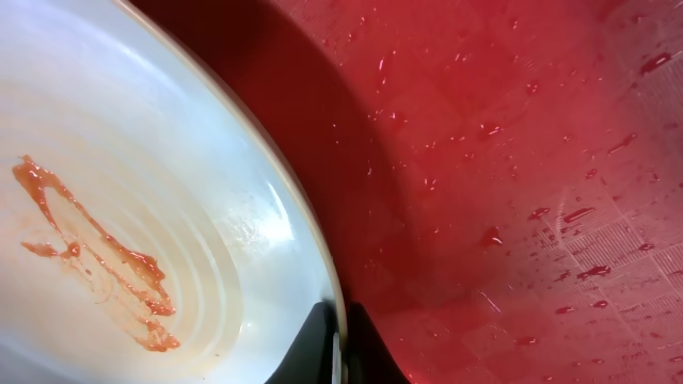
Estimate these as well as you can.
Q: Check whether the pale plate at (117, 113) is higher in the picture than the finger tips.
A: Yes.
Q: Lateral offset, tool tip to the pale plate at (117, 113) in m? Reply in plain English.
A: Roughly 0.051 meters to the left for the pale plate.
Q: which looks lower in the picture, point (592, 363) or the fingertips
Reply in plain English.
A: In the picture, point (592, 363) appears lower than the fingertips.
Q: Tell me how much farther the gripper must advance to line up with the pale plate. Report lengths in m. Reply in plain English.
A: 0.007 meters more.
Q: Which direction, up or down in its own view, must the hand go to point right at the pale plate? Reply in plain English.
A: Camera frame says up.
